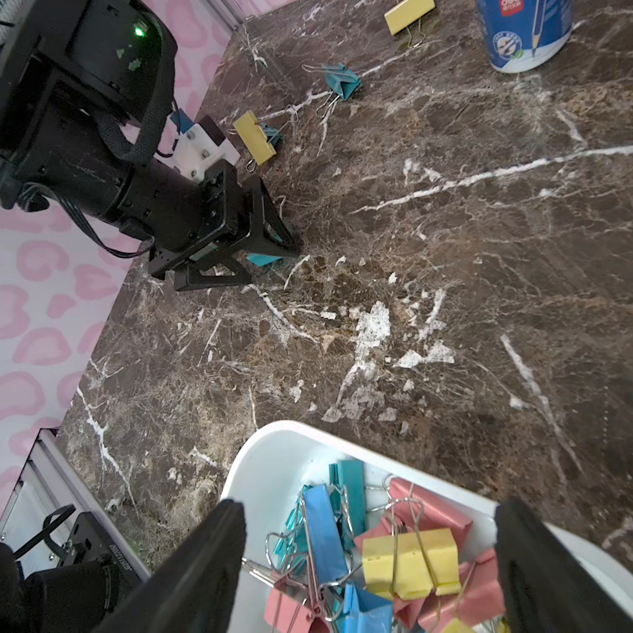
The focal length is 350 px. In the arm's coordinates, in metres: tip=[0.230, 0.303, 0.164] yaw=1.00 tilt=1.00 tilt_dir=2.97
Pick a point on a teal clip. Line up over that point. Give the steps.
Teal clip: pixel (343, 78)
Spot straight below the gripper: (461, 507)
Offset right in the image ~ -0.104 m
Offset up in the image ~ 0.398 m
Image right, in the arm's axes = (cos(yaw), sin(yaw)) = (cos(1.00), sin(1.00)) = (0.540, 0.841)
Image up, in the arm's axes = (-sin(yaw), cos(yaw)) = (-0.841, 0.540)
Move = offset right * image right + offset up * image up = -0.104 * (0.540, 0.841) + 0.398 * (-0.841, 0.540) = (-0.391, 0.127) m
Goal = tip + move = (0.230, 0.303) + (-0.391, 0.127) = (-0.161, 0.430) m
Length of the move = sqrt((-0.391)**2 + 0.127**2) = 0.411 m
Lined up already (within 0.02 m)? 0.411 >= 0.02, so no
